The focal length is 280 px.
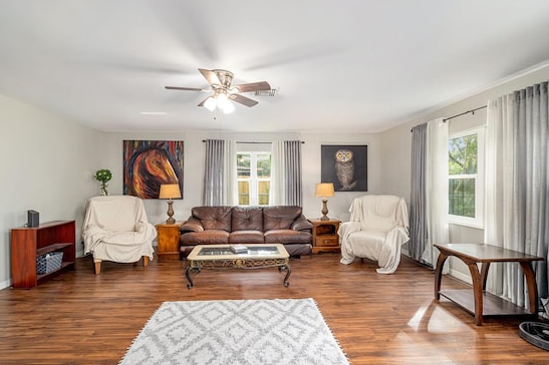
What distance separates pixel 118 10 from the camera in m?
1.76

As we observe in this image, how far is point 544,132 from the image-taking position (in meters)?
2.73

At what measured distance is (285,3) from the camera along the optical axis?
1.76m

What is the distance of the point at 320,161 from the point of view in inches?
240

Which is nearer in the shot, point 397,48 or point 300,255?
point 397,48

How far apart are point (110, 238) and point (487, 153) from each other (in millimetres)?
5053

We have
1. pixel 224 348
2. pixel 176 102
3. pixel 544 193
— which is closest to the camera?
pixel 224 348

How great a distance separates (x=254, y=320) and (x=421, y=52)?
2759mm

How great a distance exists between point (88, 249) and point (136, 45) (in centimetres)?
315

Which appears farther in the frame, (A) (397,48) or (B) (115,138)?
(B) (115,138)

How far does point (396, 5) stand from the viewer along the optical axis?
1.81 metres

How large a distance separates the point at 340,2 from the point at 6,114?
160 inches

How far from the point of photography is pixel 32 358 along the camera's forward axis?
1967mm

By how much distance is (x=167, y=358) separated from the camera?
1990mm

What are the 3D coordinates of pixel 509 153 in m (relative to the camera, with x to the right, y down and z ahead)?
(2.45, -0.30, 3.10)

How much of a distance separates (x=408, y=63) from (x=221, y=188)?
4.01 meters

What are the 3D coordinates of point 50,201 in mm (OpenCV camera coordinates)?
(-3396, 285, 4114)

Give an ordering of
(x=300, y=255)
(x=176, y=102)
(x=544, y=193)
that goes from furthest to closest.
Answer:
(x=300, y=255)
(x=176, y=102)
(x=544, y=193)

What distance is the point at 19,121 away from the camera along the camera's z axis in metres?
3.56

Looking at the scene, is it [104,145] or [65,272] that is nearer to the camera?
[65,272]

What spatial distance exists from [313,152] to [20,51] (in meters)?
4.84

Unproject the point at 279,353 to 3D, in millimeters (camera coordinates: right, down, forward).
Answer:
(32, 1270, 2078)

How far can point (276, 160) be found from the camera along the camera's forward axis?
5.92 m
